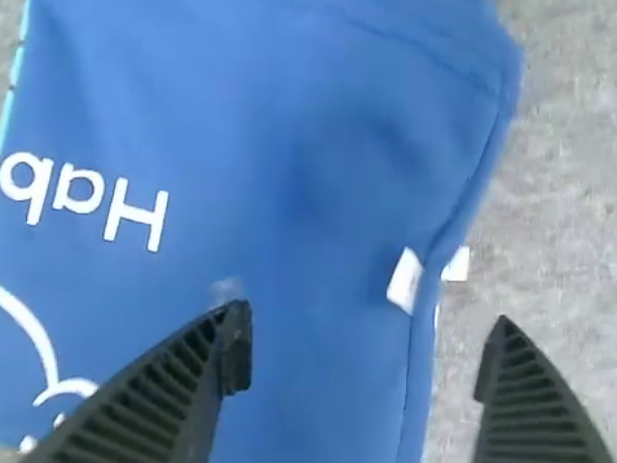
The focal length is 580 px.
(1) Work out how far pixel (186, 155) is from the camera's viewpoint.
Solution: About 19.2 centimeters
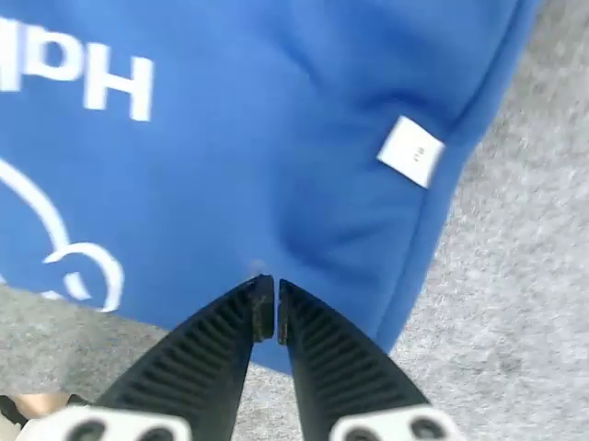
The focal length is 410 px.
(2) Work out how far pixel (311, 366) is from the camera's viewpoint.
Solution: About 9.5 centimeters
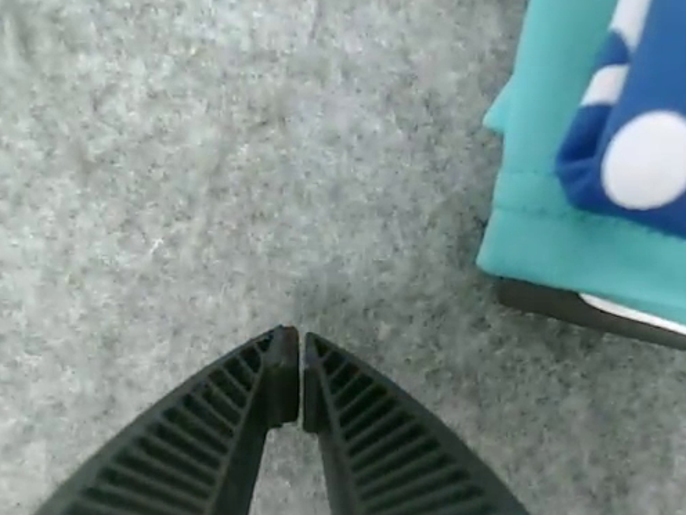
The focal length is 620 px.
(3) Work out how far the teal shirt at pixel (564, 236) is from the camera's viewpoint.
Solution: About 9.1 centimeters
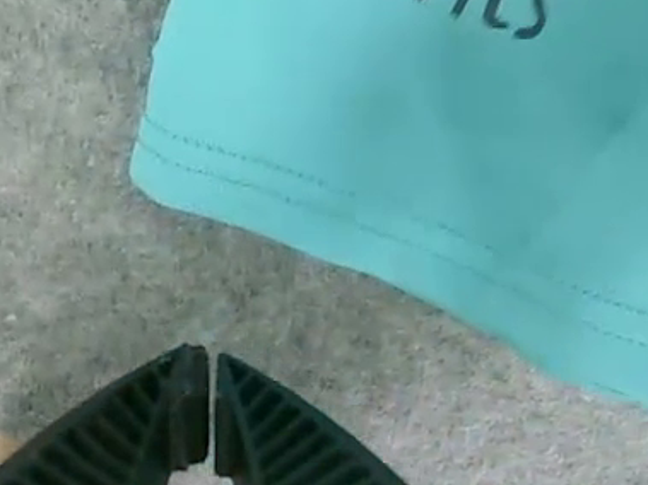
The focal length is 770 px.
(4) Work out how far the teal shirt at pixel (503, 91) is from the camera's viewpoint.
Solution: About 16.7 centimeters
